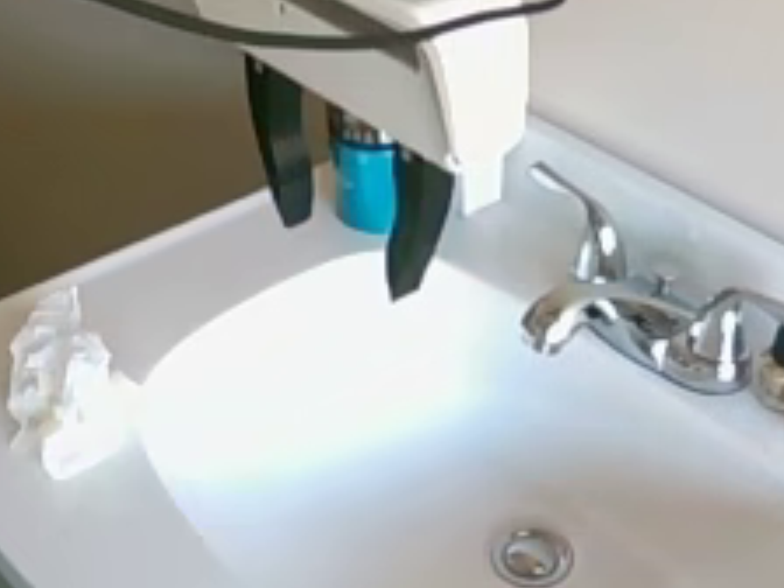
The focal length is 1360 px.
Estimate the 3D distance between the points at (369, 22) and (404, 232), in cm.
10.1
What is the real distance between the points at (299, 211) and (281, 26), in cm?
11.6
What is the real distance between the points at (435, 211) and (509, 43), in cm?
10.6
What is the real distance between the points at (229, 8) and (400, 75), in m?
0.126
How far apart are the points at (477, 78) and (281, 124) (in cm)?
15.8
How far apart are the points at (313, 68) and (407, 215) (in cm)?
7.9
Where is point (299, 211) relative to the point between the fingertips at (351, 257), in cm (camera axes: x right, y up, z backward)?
-2.9, 2.3, -1.7
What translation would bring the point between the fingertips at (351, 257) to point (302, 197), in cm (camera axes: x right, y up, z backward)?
-2.7, 3.1, -1.5
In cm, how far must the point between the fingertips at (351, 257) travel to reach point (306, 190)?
4.5
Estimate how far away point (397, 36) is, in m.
0.566
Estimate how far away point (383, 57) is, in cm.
57.4
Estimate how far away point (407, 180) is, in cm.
60.7
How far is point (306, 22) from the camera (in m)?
0.607
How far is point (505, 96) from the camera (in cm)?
55.9
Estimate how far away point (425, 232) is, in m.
0.632
